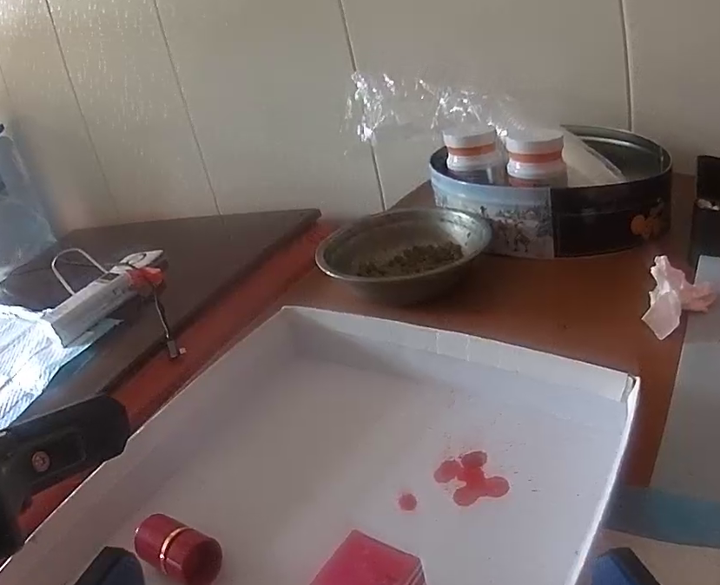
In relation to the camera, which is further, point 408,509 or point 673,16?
point 673,16

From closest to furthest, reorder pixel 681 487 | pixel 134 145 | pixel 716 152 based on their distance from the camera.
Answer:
pixel 681 487 < pixel 716 152 < pixel 134 145

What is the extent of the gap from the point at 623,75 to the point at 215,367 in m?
0.579

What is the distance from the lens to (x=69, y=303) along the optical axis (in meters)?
0.714

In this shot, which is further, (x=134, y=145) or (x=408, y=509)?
(x=134, y=145)

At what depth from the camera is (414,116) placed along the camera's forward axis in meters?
0.655

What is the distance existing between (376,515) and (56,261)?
45.03 inches

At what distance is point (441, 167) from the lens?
1.756ft

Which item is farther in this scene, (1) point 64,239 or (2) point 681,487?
(1) point 64,239

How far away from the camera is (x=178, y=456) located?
316mm

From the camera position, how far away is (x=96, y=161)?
1205 mm

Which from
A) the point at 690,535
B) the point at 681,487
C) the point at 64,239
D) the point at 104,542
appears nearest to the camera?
the point at 690,535

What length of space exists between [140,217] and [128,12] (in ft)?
1.684

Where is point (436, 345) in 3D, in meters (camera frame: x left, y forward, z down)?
(-0.047, 0.326, 0.032)

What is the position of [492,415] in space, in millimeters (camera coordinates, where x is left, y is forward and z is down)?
(-78, 302, 71)

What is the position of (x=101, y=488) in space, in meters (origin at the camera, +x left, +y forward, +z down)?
(0.153, 0.272, 0.109)

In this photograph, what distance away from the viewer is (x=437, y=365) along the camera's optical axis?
329mm

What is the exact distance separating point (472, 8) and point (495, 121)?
201 mm

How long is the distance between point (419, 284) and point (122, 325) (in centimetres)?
48.0

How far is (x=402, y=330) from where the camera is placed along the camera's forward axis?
33.8 cm

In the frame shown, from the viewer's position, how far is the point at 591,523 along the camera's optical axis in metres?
0.222

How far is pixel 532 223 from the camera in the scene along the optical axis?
447 millimetres

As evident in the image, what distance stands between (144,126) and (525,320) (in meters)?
0.972
